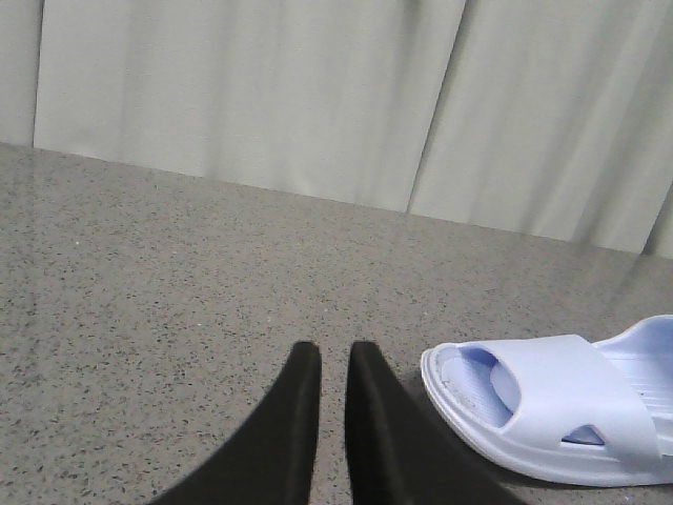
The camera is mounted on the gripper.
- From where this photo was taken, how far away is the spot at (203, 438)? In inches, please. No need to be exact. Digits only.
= 11
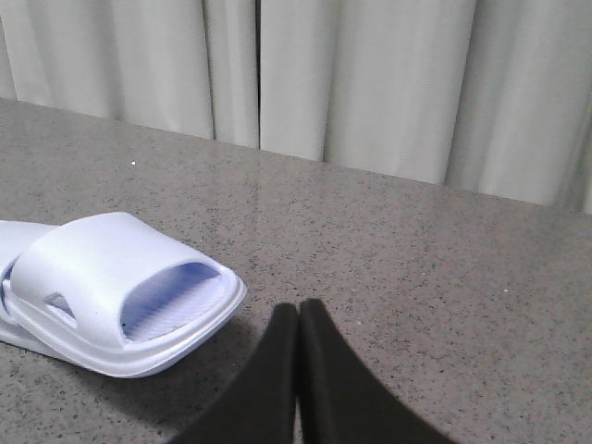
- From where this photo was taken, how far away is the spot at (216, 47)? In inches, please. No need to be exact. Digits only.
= 25
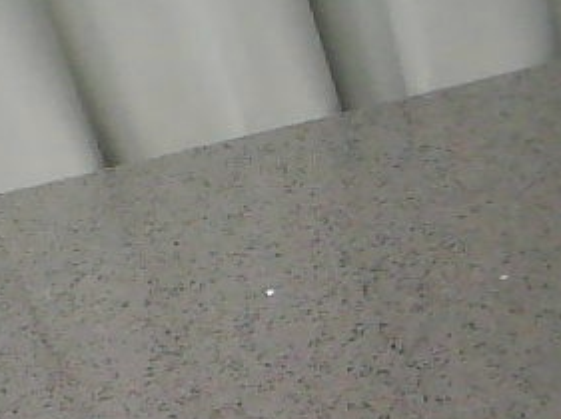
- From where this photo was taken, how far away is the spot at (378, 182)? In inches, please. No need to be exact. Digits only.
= 23
